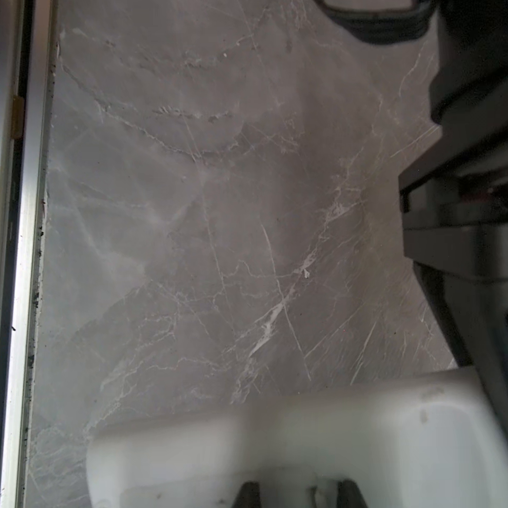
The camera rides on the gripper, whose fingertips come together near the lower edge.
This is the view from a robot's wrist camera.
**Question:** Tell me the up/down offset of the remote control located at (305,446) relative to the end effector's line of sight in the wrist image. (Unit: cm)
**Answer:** up: 1.1

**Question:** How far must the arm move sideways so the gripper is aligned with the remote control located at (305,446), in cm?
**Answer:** right: 0.1

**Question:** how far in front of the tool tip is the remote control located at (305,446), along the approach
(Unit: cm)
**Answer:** 0.7

